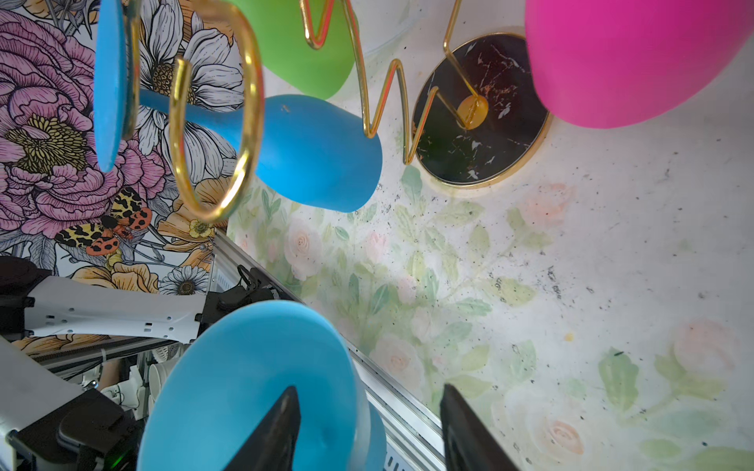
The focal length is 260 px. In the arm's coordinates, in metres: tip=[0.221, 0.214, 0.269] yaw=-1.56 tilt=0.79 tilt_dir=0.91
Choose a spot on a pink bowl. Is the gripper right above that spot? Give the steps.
Pink bowl: at (624, 57)
Spot straight below the gripper: (507, 294)
Offset right in the picture ≈ 0.072 m
Offset up in the picture ≈ 0.115 m
Picture right, in the arm's axes = (cos(yaw), sin(yaw)) = (cos(-1.56), sin(-1.56)) = (0.011, -1.000)
Picture up, in the arm's axes = (-sin(yaw), cos(yaw)) = (1.000, 0.011)
Move = offset right · picture right + offset up · picture up = 0.072 · (0.011, -1.000) + 0.115 · (1.000, 0.011) = (0.116, -0.071) m
Target = tip + move = (0.221, 0.214) + (0.116, -0.071) = (0.337, 0.143) m
Distance to move = √(0.116² + (-0.071)²) = 0.136 m
Lined up (within 0.02 m)? 0.136 ≥ 0.02, so no
